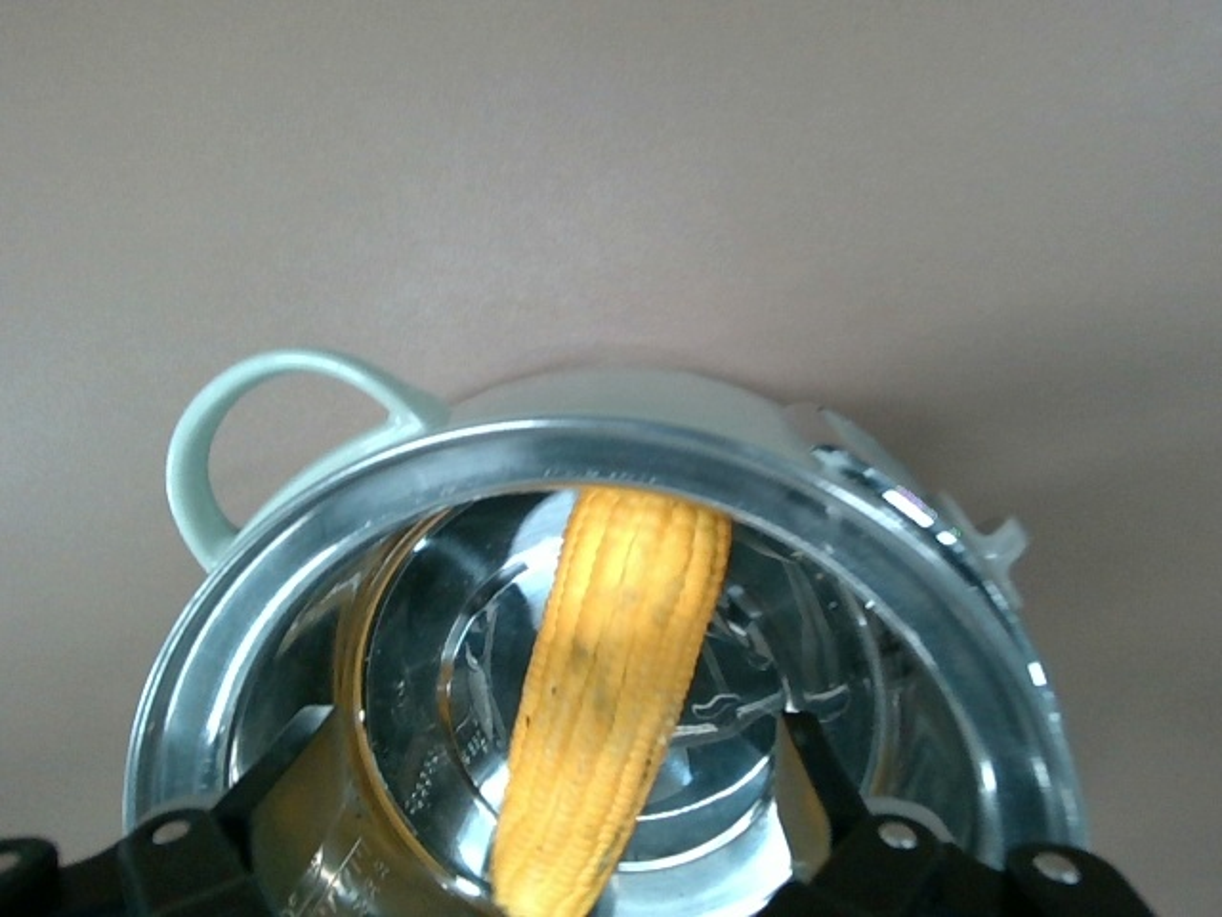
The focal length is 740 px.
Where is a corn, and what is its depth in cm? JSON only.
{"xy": [642, 554], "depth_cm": 20.1}
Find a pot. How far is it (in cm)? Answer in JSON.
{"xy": [379, 593], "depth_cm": 23.9}
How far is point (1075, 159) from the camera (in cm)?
26.5
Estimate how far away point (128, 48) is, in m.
0.292
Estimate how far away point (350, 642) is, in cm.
23.6
